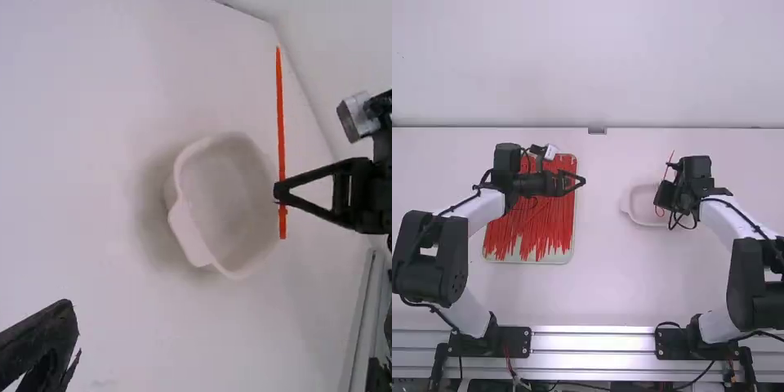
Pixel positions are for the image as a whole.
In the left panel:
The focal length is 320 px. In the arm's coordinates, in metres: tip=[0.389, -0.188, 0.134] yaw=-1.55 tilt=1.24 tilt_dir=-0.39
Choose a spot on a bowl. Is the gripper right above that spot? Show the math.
Bowl: at (225, 204)
Where the gripper would land: (19, 361)
Gap right in the picture: about 0.174 m
Gap up in the picture: about 0.192 m
Picture right, in the arm's axes = (cos(yaw), sin(yaw)) = (cos(-1.55), sin(-1.55)) = (0.021, -1.000)
Picture up, in the arm's axes = (-sin(yaw), cos(yaw)) = (1.000, 0.021)
Move = gap right * picture right + gap up * picture up = 0.174 * (0.021, -1.000) + 0.192 * (1.000, 0.021) = (0.196, -0.170) m
New position = tip + move = (0.389, -0.188) + (0.196, -0.170) = (0.585, -0.358) m
Distance to move = sqrt(0.196^2 + (-0.170)^2) = 0.259 m
Lined up (within 0.02 m)? 0.259 >= 0.02, so no
